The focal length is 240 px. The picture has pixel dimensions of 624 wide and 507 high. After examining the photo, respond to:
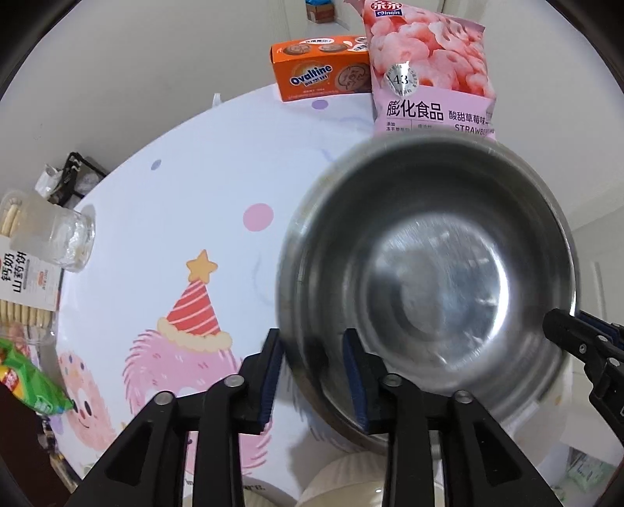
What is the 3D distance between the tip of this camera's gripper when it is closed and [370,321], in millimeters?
37

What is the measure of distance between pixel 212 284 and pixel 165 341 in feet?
0.230

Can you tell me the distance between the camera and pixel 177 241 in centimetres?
18.8

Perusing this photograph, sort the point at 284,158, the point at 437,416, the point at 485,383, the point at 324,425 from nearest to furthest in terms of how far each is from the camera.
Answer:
1. the point at 437,416
2. the point at 485,383
3. the point at 324,425
4. the point at 284,158

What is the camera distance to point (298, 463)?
15.0 centimetres

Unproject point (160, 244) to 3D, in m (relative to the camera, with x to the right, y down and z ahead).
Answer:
(-0.142, -0.028, 0.189)

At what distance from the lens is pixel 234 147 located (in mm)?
199

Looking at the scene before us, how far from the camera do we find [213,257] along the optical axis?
0.596 ft

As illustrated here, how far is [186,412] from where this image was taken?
63 millimetres

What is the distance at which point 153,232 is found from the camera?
7.58 inches

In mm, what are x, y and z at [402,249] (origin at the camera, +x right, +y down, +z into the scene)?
(57, -16, 146)

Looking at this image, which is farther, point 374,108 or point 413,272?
point 374,108

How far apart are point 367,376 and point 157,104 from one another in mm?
950

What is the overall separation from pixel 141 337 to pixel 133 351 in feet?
0.065

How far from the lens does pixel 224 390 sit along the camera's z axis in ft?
0.229

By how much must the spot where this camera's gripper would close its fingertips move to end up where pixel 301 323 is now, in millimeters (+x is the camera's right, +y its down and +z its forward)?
(-5, -12, -22)

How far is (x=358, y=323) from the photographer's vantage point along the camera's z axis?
138 mm

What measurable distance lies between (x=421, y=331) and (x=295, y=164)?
0.163m

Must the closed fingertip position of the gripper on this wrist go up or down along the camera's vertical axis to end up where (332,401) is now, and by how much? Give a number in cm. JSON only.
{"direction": "down", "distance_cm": 2.9}

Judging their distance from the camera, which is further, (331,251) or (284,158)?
(284,158)

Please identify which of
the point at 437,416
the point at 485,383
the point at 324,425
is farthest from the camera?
the point at 324,425

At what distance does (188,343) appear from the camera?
0.172 m

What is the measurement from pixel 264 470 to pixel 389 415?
0.163 metres

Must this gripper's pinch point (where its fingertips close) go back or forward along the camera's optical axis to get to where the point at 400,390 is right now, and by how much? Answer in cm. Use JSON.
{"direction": "back", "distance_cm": 6.1}

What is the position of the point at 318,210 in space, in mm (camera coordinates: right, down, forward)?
(2, -28, 104)

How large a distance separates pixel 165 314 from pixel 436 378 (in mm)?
218

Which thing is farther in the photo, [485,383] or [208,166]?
[208,166]
